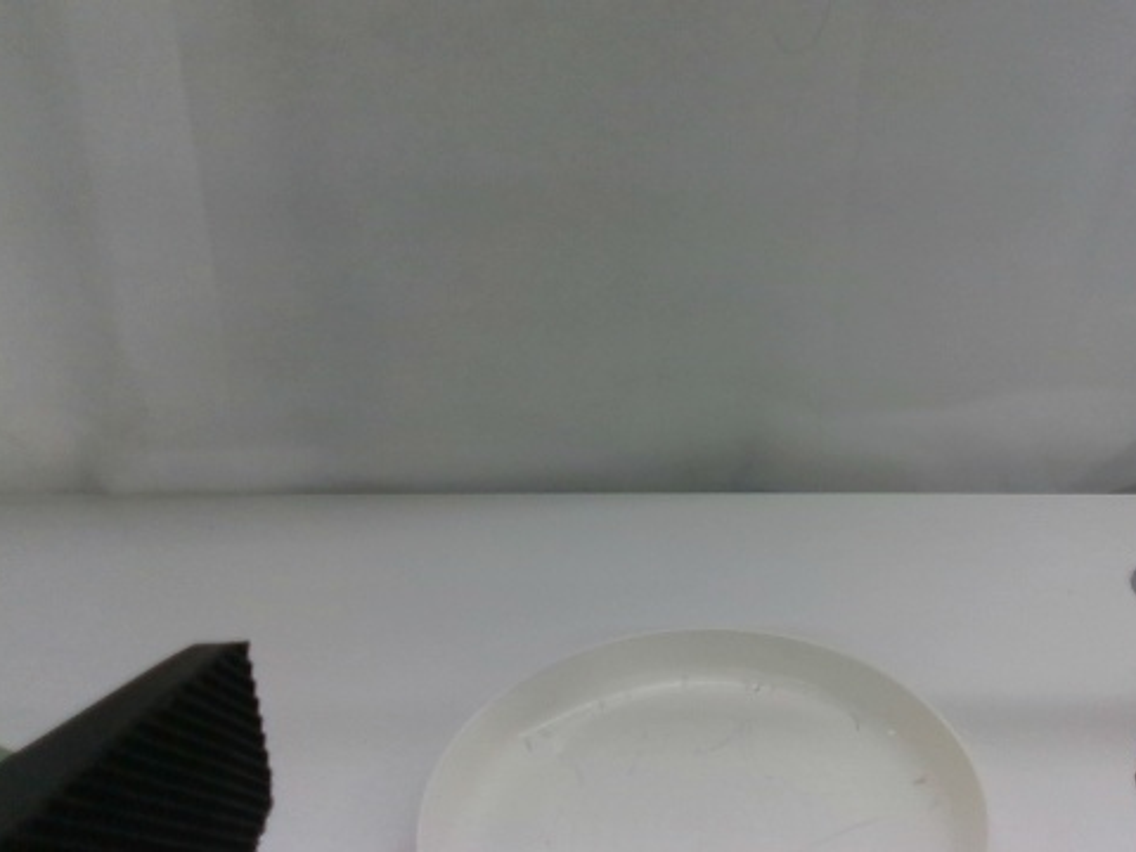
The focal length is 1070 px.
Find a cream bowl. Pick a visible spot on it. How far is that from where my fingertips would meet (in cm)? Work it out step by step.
Where the fingertips would meet: at (720, 720), depth ≈ 11.9 cm
Cream bowl: at (621, 758), depth ≈ 39.1 cm
Ahead = object depth - fingertip depth = 39.1 - 11.9 = 27.2 cm
Right of the fingertips ≈ -1.9 cm
Down from the fingertips ≈ 8.7 cm
Total distance = √(ahead² + right² + down²) = √(27.2² + (-1.9)² + 8.7²) = 28.6 cm
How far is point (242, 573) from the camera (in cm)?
53.7
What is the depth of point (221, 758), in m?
0.110
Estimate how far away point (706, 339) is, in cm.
59.5
